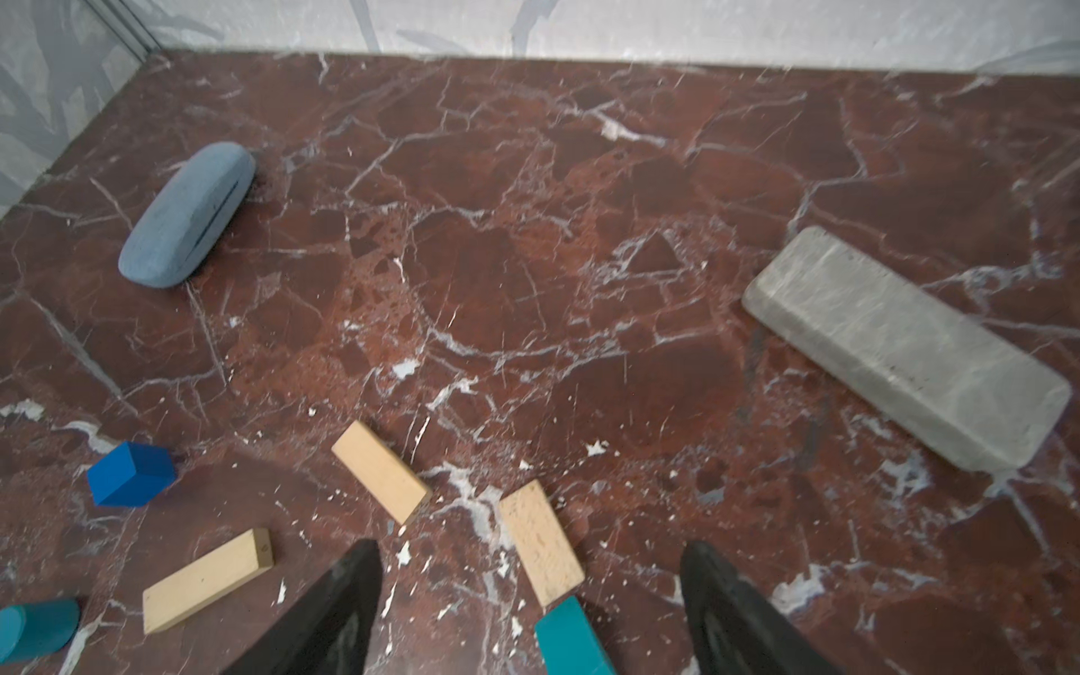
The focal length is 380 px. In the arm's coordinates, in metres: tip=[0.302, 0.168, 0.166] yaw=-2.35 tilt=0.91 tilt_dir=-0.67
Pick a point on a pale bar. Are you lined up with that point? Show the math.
Pale bar: pixel (541, 543)
Spot straight below the gripper: (557, 542)
Gap right in the picture: about -0.010 m
Gap up in the picture: about 0.000 m
Picture right, in the arm's axes = (cos(yaw), sin(yaw)) = (cos(-2.35), sin(-2.35)) = (-0.703, -0.711)
Picture up, in the arm's axes = (-sin(yaw), cos(yaw)) = (0.711, -0.703)
Move = gap right * picture right + gap up * picture up = -0.010 * (-0.703, -0.711) + 0.000 * (0.711, -0.703) = (0.007, 0.007) m
Goal = tip + move = (0.302, 0.168) + (0.007, 0.007) = (0.309, 0.175) m
Length of the move = sqrt(0.007^2 + 0.007^2) = 0.010 m
Lined up (within 0.02 m)? 0.010 < 0.02, so yes
